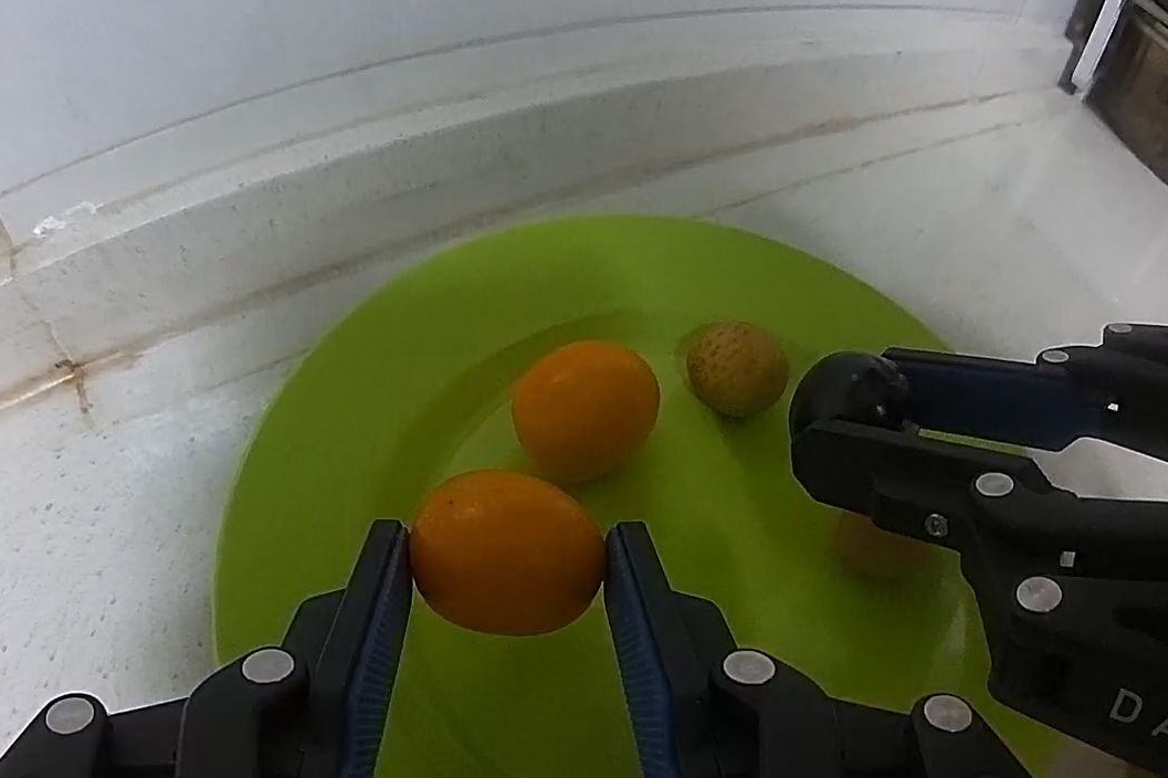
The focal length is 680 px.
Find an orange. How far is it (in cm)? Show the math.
Position in the image: (505, 557)
Endpoints: (499, 633), (513, 473)
Apparent size = sqrt((513 - 499)^2 + (633 - 473)^2) = 161 px
True size: about 2.7 cm
Distance = focal length * true size / apparent size = 680 * 2.7 / 161 = 11.4 cm
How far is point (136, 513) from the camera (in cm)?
16.3
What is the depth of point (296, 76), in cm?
17.8
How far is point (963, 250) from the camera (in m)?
0.250
